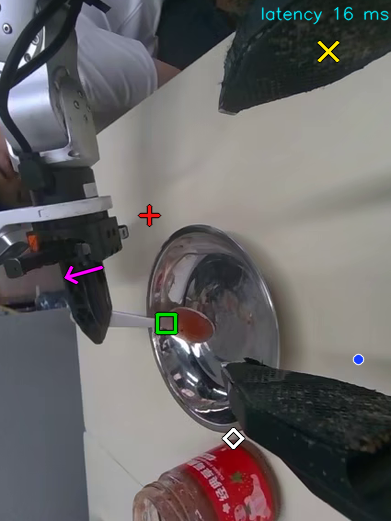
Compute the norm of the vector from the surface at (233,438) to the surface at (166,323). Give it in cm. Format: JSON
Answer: {"estimate_cm": 10.1}
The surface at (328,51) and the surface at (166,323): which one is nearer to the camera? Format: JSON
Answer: {"estimate": "surface at (328,51)"}
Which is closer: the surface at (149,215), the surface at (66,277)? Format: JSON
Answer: {"estimate": "surface at (66,277)"}
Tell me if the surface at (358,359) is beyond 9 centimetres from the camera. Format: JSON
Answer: {"estimate": true}
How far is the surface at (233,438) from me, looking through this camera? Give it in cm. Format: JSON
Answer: {"estimate_cm": 26.6}
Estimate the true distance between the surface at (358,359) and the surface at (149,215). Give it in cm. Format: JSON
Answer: {"estimate_cm": 22.4}
